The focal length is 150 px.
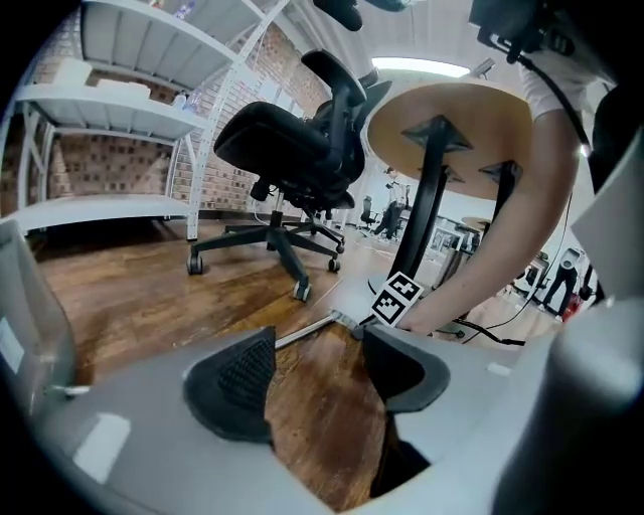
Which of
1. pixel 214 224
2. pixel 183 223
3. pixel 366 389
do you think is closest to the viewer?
pixel 366 389

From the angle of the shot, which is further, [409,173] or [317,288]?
[409,173]

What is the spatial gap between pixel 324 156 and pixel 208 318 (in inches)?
20.86

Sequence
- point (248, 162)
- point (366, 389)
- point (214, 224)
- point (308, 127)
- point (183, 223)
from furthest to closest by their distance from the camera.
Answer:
point (214, 224) > point (183, 223) > point (248, 162) > point (308, 127) > point (366, 389)

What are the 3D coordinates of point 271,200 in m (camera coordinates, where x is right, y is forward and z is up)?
(-0.687, 1.897, 0.728)

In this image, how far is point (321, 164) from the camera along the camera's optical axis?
0.434 metres

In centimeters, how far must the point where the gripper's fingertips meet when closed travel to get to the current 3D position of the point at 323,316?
32.4

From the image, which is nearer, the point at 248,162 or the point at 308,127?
the point at 308,127

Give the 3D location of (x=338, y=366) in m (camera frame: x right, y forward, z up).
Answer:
(0.031, 0.262, -0.222)

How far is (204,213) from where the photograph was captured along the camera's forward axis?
1.153 metres

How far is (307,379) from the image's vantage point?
0.223 m

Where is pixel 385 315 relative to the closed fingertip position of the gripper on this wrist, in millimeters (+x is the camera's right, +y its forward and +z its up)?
(111, 153, -60)

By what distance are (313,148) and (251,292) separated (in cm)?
45.7

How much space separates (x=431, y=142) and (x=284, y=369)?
873 mm

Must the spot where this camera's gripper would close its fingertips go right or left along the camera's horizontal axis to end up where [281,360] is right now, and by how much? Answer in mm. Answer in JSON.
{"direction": "left", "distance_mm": 86}

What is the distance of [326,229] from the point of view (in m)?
1.268

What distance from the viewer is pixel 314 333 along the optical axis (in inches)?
13.29

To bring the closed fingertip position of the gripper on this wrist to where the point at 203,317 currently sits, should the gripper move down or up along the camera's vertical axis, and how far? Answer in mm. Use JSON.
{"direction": "down", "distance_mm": 87}

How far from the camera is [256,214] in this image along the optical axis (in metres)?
1.741

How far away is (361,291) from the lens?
0.630 metres

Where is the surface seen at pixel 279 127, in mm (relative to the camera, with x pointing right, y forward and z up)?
(-103, 290, 304)

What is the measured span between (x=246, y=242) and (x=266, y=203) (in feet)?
4.906

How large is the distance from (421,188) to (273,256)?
0.730m

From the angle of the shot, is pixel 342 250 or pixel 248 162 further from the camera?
pixel 342 250

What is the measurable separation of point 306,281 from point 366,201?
487.7cm

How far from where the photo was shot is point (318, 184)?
0.554 m

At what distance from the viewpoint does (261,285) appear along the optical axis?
47.8cm
